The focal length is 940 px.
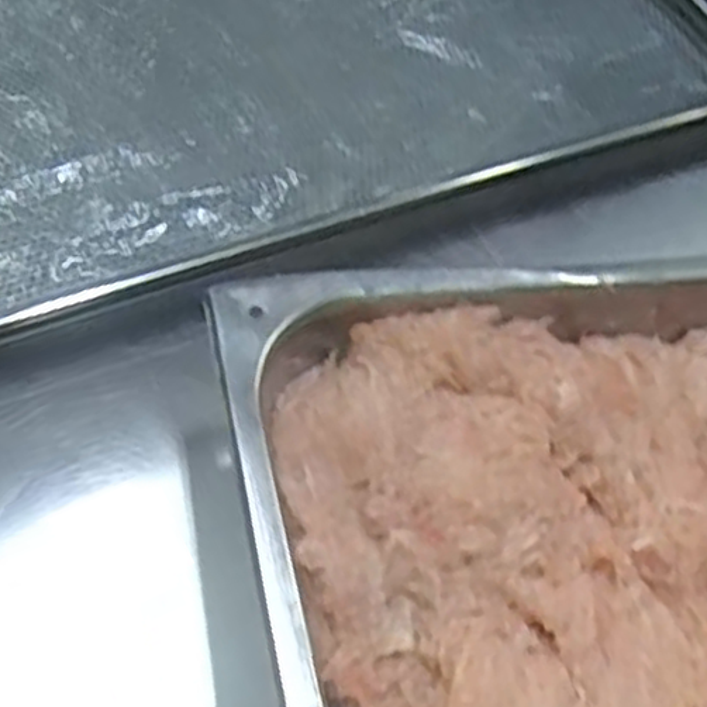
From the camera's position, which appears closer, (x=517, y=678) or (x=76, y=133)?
(x=517, y=678)

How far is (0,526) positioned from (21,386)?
6.2 centimetres

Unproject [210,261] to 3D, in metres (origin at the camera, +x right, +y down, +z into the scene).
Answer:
(-0.064, -0.041, 0.413)

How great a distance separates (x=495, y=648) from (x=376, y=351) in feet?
0.361

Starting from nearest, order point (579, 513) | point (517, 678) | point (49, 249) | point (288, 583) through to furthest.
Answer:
point (288, 583)
point (517, 678)
point (579, 513)
point (49, 249)

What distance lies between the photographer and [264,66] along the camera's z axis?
524 mm

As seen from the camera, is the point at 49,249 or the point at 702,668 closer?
the point at 702,668

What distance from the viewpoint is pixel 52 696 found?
0.375m

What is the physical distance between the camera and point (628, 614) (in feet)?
1.196

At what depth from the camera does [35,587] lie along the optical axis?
0.371 meters

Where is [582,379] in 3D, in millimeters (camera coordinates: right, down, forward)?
(89, 10, 395)

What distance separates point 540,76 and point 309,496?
0.343 m

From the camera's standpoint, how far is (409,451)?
1.145 feet

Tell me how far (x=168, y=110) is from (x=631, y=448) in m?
0.278

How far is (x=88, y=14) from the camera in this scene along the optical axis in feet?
1.698

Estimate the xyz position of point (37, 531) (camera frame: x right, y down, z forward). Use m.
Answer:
(-0.127, 0.072, 0.369)

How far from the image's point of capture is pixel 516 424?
368 millimetres

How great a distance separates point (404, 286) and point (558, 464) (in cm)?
9.0

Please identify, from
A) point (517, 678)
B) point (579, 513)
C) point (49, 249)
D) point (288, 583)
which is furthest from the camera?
point (49, 249)

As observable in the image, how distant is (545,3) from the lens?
2.027 feet

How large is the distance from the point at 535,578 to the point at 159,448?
0.152m

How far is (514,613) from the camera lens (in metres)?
0.342

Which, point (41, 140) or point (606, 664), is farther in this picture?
point (41, 140)
